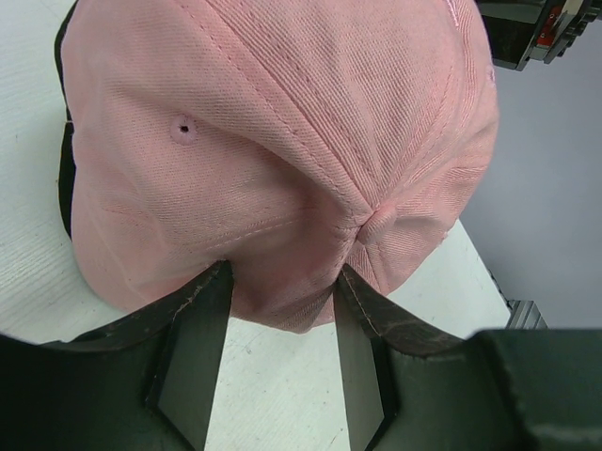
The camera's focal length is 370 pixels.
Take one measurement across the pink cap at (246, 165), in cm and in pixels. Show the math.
Actual span ~ 16.5 cm
Edges: (76, 165), (486, 165)
Span in the image = 486 - 76 = 410 px
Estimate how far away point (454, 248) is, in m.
0.52
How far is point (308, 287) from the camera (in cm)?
13.7
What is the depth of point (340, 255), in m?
0.12
